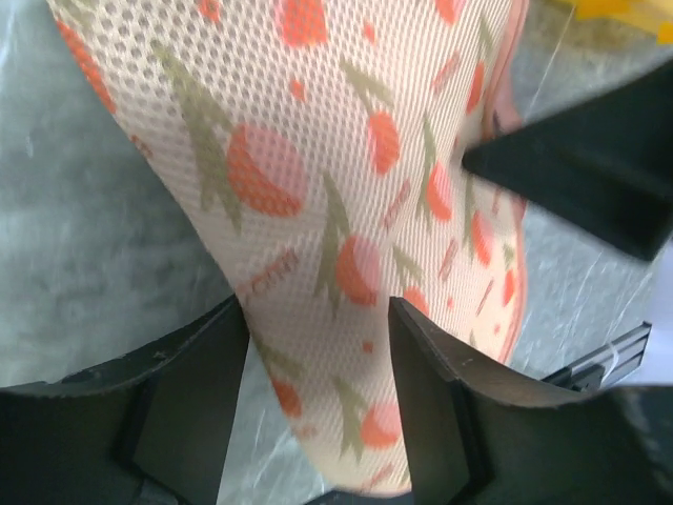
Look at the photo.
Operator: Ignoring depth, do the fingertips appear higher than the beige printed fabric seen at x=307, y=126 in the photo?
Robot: no
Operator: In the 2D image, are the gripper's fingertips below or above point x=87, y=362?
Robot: above
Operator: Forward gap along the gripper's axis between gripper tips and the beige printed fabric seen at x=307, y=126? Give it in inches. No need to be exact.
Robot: 1 in
